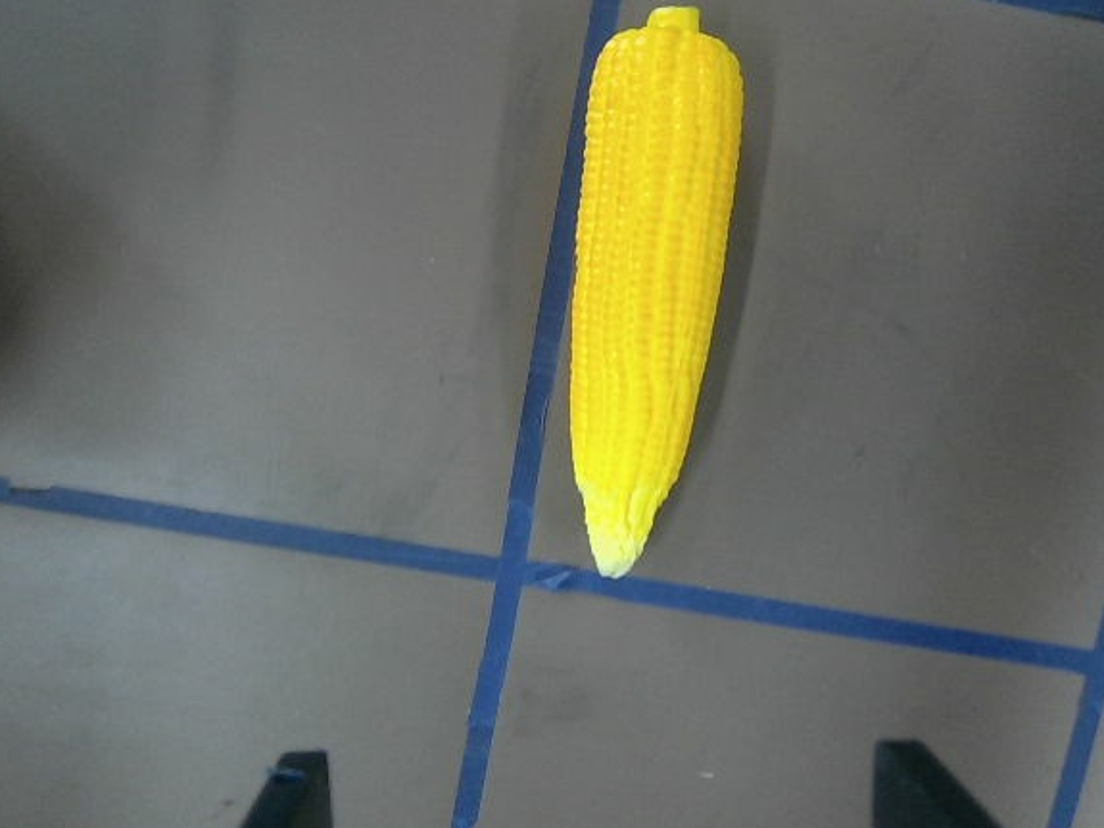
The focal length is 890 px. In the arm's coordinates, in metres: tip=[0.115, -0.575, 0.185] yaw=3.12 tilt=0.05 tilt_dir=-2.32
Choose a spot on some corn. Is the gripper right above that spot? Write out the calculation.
Corn: pixel (665, 116)
Going straight down, the gripper lands at: (550, 566)
Offset right in the picture ≈ 0.037 m
Offset up in the picture ≈ 0.151 m
Picture right, in the arm's axes = (cos(yaw), sin(yaw)) = (cos(3.12), sin(3.12)) = (-1.000, 0.022)
Picture up, in the arm's axes = (-sin(yaw), cos(yaw)) = (-0.022, -1.000)
Move = offset right · picture right + offset up · picture up = 0.037 · (-1.000, 0.022) + 0.151 · (-0.022, -1.000) = (-0.040, -0.150) m
Target = tip + move = (0.115, -0.575) + (-0.040, -0.150) = (0.075, -0.725) m
Distance to move = √((-0.040)² + (-0.150)²) = 0.155 m
Lined up (within 0.02 m)? 0.155 ≥ 0.02, so no
